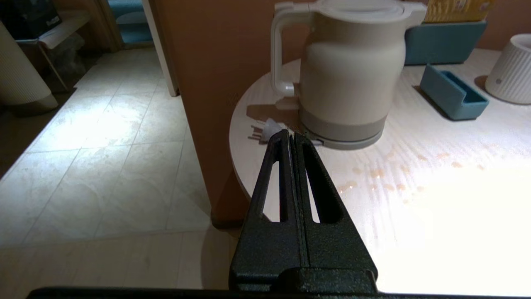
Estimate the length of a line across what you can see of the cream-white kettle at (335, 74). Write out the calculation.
True size ≈ 18.3 cm
Edges: (271, 74), (400, 74)
Size in the image = 400 − 271 = 129 px
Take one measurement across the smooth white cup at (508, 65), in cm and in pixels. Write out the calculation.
True size ≈ 10.4 cm
Edges: (508, 44), (508, 101)
Size in the image = 101 − 44 = 57 px
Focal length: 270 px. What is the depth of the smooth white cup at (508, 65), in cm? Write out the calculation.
Distance = focal length × true size / size in the image = 270 × 10.4 / 57 = 49.3 cm
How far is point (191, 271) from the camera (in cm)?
109.8
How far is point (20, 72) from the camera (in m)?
1.70
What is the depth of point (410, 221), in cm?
34.1
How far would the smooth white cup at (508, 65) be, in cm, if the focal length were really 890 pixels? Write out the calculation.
Distance = focal length × true size / size in the image = 890 × 10.4 / 57 = 162.4 cm
